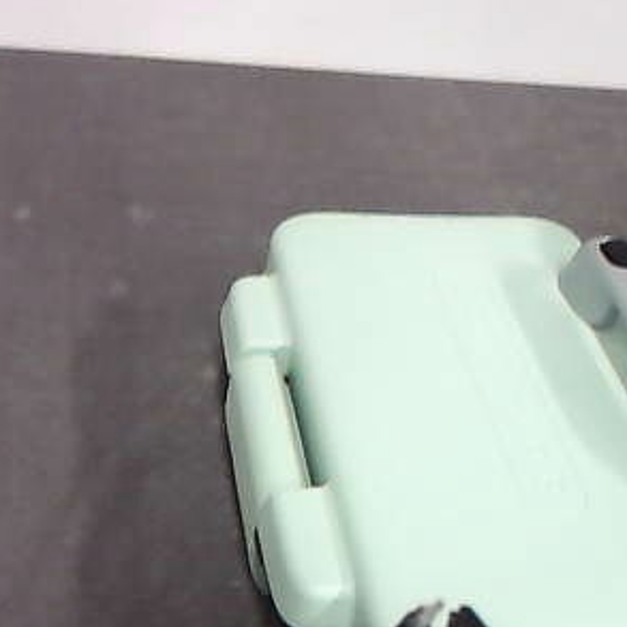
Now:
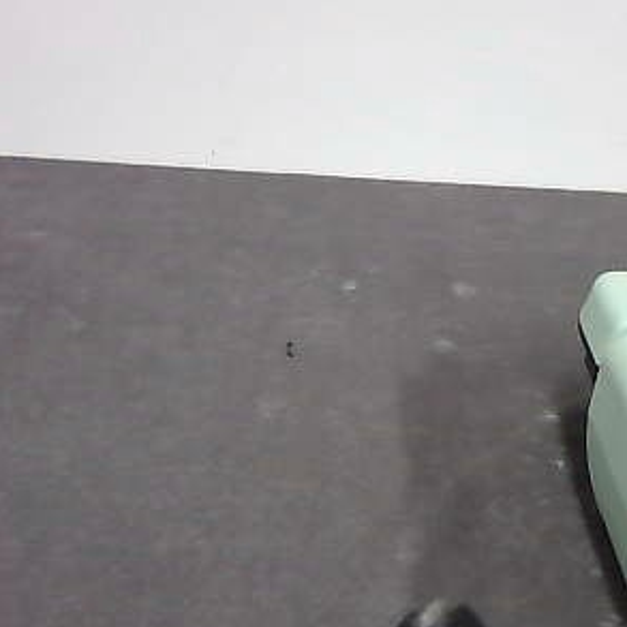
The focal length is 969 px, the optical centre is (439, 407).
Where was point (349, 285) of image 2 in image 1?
[23, 212]
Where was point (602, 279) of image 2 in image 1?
[240, 283]
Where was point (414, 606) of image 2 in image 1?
[80, 584]
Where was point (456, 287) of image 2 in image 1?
[132, 211]
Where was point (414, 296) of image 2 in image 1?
[89, 226]
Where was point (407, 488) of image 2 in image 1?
[78, 463]
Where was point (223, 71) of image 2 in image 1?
out of view
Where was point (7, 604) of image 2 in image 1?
out of view
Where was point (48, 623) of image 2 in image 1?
out of view
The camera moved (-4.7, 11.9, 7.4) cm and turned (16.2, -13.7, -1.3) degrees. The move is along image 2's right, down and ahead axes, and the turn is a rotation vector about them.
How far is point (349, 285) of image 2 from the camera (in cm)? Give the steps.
Same point in image 1: (23, 212)
Lens distortion: small
Without the rotation = (23, 212) rotated by (-16.2, 13.7, 1.3) degrees = (283, 488)
Shift in y = 488 - 285 = 203 px
Pixels from centre = 488 - 407 = 81 px
Depth = (focal length × move down - pixels from centre × move ahead) / shift = (969 × 11.9 - 81 × 7.4) / 203 = (11531.1 - 599.4) / 203 = 10931.7 / 203 = 53.9 cm
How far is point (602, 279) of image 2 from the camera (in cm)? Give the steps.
Same point in image 1: (240, 283)
Lens distortion: small
Without the rotation = (240, 283) rotated by (-16.2, 13.7, 1.3) degrees = (475, 558)
Shift in y = 558 - 279 = 279 px
Pixels from centre = 558 - 407 = 151 px
Depth = (focal length × move down - pixels from centre × move ahead) / shift = (969 × 11.9 - 151 × 7.4) / 279 = (11531.1 - 1117.4) / 279 = 10413.7 / 279 = 37.3 cm
